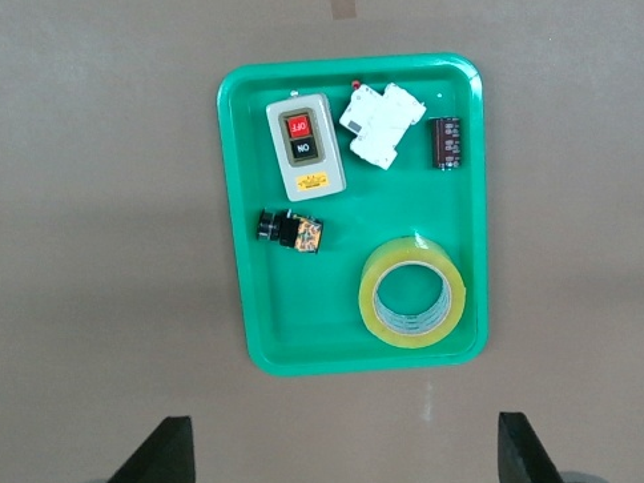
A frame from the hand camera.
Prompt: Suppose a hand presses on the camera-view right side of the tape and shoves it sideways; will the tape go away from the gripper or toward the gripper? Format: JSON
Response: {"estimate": "toward the gripper"}

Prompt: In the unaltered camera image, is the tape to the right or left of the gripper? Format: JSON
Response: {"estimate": "right"}

